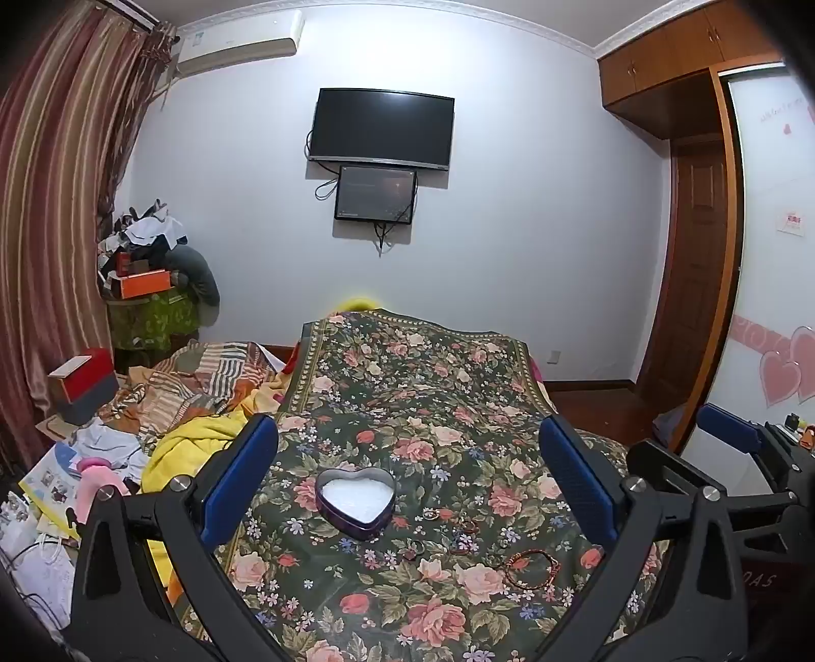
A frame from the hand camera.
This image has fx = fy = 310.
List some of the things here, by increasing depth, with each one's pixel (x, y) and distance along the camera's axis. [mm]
heart-shaped box: [355, 529], 294 mm
yellow blanket: [185, 449], 417 mm
plaid blanket: [199, 379], 913 mm
black television: [353, 125], 1361 mm
black monitor: [371, 194], 1477 mm

